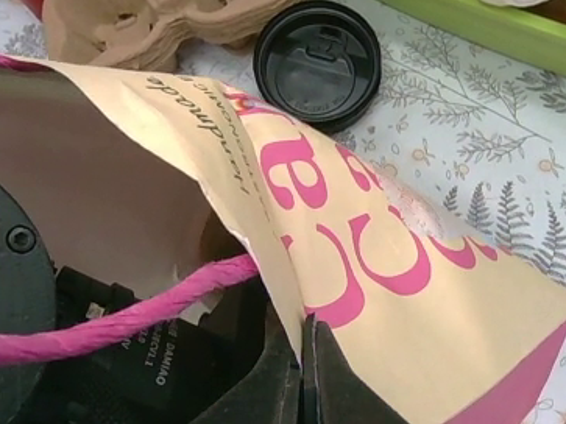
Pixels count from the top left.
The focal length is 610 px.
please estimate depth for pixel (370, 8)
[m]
approximately 0.500 m
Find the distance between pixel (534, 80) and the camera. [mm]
approximately 445 mm
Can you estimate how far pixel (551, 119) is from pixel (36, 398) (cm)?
approximately 39.2 cm
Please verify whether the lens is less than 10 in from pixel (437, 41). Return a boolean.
false
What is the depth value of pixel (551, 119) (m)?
approximately 0.432 m
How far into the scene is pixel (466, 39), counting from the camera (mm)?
approximately 470 mm
